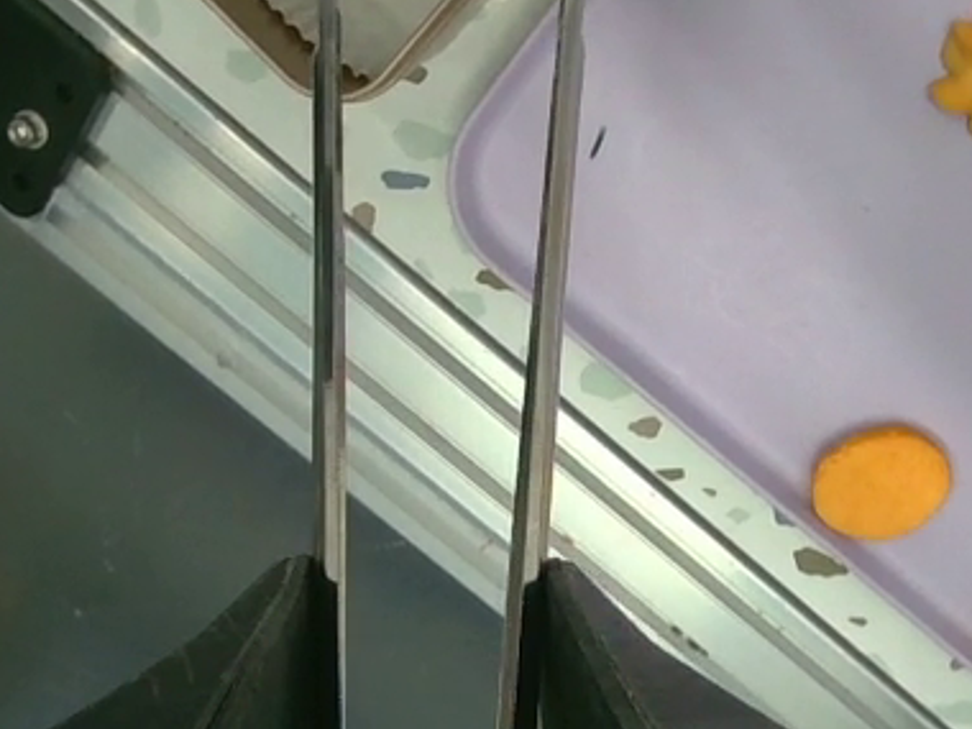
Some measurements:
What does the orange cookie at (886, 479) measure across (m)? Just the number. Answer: 0.042
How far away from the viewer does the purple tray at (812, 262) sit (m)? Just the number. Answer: 0.303
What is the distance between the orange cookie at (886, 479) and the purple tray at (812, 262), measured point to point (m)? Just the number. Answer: 0.077
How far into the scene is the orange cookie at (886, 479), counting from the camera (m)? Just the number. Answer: 0.325
